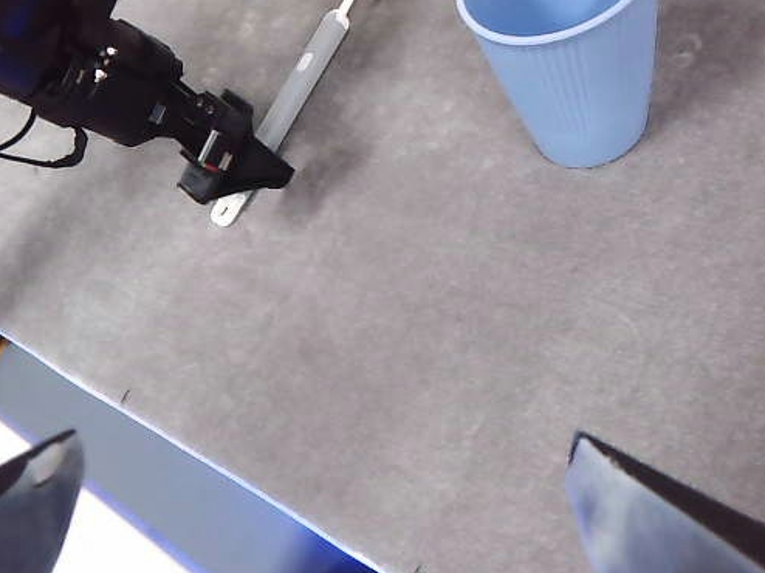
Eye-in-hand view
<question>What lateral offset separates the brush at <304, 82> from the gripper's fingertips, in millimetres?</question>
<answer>16mm left</answer>
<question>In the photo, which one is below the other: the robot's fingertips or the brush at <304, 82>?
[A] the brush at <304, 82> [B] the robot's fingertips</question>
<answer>[B]</answer>
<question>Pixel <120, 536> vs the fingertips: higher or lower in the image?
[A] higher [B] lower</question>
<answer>[B]</answer>
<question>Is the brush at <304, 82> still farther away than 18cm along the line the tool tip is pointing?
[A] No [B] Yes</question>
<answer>[B]</answer>
